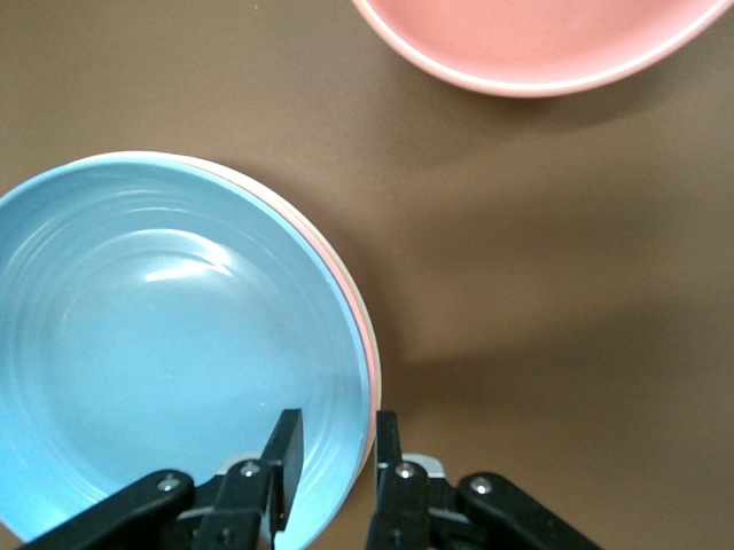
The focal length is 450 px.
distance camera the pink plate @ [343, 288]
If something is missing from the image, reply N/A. 171 millimetres
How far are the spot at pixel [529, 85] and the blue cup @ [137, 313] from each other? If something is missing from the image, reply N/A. N/A
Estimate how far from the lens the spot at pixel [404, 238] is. 204 millimetres
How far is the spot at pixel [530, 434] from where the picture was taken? 211 millimetres
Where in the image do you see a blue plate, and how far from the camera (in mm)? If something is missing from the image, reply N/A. [172, 355], 209 millimetres
